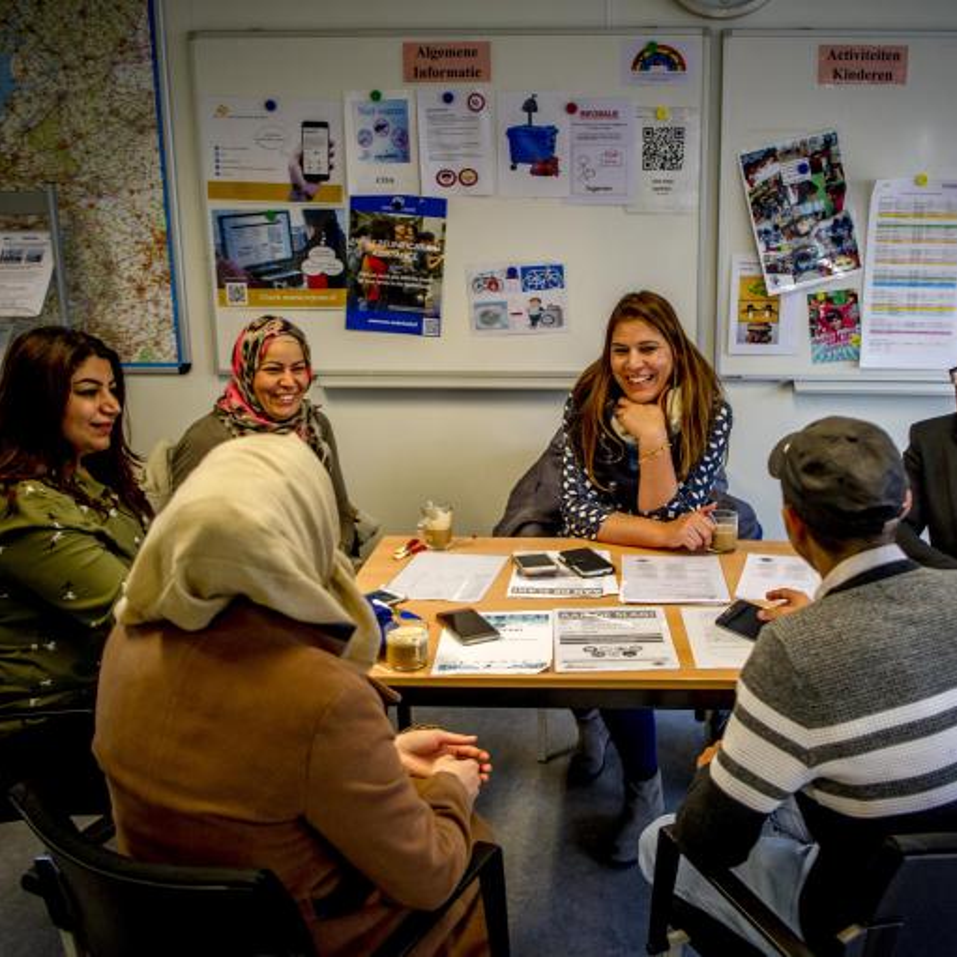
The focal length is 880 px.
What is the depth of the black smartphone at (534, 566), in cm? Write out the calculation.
Edge pixels: (515, 567), (560, 565)
Real span parallel to the image plane ~ 11.0 cm
Apparent span = sqrt((560 - 515)**2 + (567 - 565)**2) = 45 px
Depth = focal length * real span / apparent span = 880 * 11.0 / 45 = 215.1 cm
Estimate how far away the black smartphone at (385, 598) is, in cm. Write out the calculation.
Edge pixels: (366, 593), (404, 601)
Real span parallel to the image plane ~ 8.5 cm
Apparent span = sqrt((404 - 366)**2 + (601 - 593)**2) = 39 px
Depth = focal length * real span / apparent span = 880 * 8.5 / 39 = 191.8 cm
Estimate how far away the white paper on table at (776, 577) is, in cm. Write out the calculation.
Edge pixels: (739, 578), (820, 581)
Real span parallel to the image plane ~ 19.4 cm
Apparent span = sqrt((820 - 739)**2 + (581 - 578)**2) = 81 px
Depth = focal length * real span / apparent span = 880 * 19.4 / 81 = 210.8 cm
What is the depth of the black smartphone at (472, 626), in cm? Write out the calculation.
Edge pixels: (437, 615), (500, 637)
Real span parallel to the image plane ~ 13.6 cm
Apparent span = sqrt((500 - 437)**2 + (637 - 615)**2) = 67 px
Depth = focal length * real span / apparent span = 880 * 13.6 / 67 = 178.6 cm
